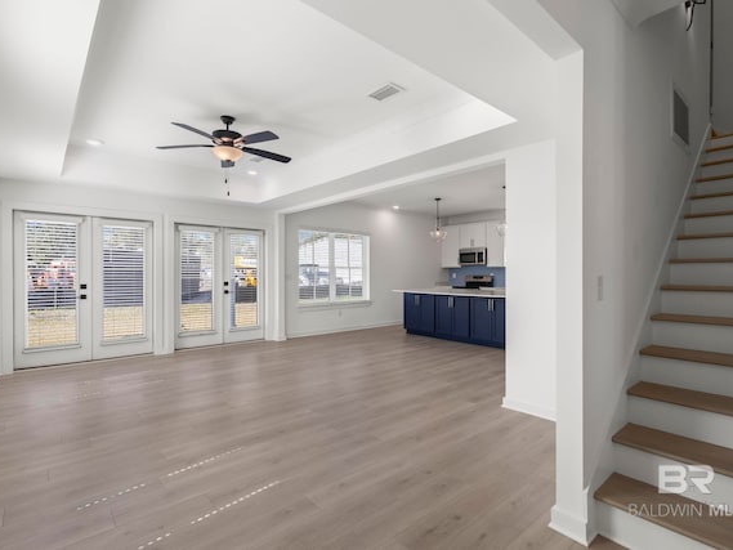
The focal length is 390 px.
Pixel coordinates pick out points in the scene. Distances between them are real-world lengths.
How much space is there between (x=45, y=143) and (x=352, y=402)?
3884mm

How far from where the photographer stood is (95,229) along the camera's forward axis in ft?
19.0

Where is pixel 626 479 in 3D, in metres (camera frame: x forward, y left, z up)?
(2.01, -1.35, -1.06)

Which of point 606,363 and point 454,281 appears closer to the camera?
point 606,363

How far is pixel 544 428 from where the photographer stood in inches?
129

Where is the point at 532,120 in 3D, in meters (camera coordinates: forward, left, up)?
(3.11, -1.33, 1.24)

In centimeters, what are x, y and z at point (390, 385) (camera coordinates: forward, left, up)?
(449, -28, -127)

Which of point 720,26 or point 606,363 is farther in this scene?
point 720,26

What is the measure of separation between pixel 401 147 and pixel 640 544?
3599 mm

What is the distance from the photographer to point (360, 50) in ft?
9.49

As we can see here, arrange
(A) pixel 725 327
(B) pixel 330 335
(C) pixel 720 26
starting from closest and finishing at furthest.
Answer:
(A) pixel 725 327 < (C) pixel 720 26 < (B) pixel 330 335

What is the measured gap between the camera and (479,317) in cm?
676

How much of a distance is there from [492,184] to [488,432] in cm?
469

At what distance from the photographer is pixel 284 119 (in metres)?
4.18

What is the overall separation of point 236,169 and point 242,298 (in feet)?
7.96

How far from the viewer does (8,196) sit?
5183mm

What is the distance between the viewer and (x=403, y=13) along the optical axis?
1.87 metres

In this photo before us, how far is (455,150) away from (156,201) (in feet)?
15.9

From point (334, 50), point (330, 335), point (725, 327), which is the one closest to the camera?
point (725, 327)

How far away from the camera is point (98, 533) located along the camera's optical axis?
6.54 feet

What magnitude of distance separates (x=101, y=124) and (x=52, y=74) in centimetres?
203

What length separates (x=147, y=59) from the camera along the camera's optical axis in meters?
3.04

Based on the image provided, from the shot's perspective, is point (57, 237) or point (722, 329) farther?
point (57, 237)
